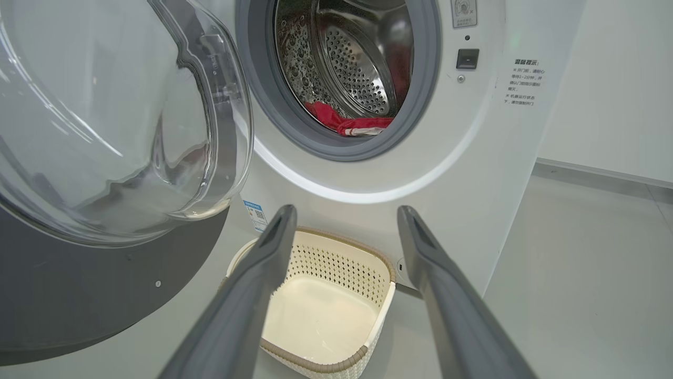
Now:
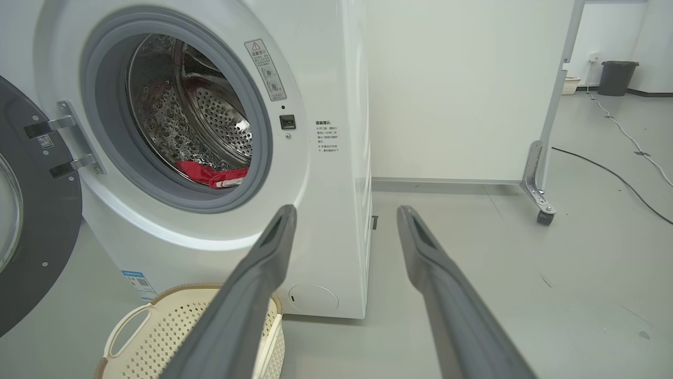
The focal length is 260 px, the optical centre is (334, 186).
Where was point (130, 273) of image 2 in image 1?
[250, 204]
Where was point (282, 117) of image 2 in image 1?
[461, 51]
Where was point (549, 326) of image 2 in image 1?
out of view
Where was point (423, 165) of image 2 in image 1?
[575, 146]
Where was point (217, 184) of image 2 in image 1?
[346, 131]
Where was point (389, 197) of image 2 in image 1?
hidden
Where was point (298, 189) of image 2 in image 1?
[452, 148]
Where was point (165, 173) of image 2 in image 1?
[296, 113]
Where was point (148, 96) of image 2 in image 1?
[285, 31]
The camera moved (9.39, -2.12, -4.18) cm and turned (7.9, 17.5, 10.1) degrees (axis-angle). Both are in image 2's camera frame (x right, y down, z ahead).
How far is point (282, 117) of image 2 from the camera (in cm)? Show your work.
In image 1: (461, 51)
Lens distortion: small
Corrected for the turn = (461, 51) rotated by (-7.9, -17.5, -10.1) degrees = (350, 91)
Disparity in x = 350 - 282 = 68 px
Pixels from centre = 350 - 334 = 16 px
Depth = (focal length * move right - pixels from centre * move ahead) / disparity = (260 * 9.39 - 16 * (-4.18)) / 68 = (2441.4 - (-66.88)) / 68 = 2508.28 / 68 = 36.9 cm
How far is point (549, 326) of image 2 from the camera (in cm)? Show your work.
In image 1: out of view, so can't triangulate
Depth ≈ 52.7 cm
